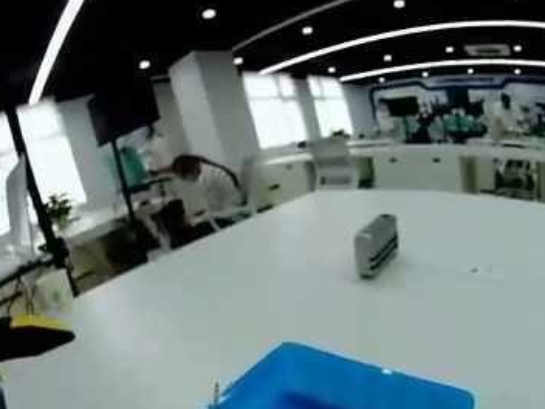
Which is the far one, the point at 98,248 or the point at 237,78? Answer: point at 237,78
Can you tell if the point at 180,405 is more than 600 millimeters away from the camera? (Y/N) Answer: N
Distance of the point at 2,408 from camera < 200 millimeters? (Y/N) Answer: N
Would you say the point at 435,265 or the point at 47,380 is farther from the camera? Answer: point at 435,265
